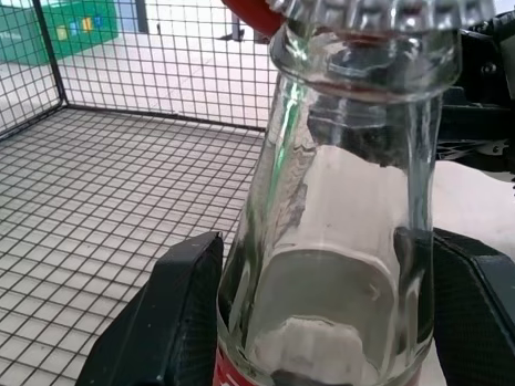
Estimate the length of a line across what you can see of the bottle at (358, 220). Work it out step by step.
Actual size ≈ 3.5 cm
Opposite edges: (246, 202), (431, 233)
Size in the image = sqrt((431 - 246)^2 + (233 - 202)^2) = 188 px
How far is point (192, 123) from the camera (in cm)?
43.4
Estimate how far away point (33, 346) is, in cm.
21.0
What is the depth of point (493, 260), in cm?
7.9
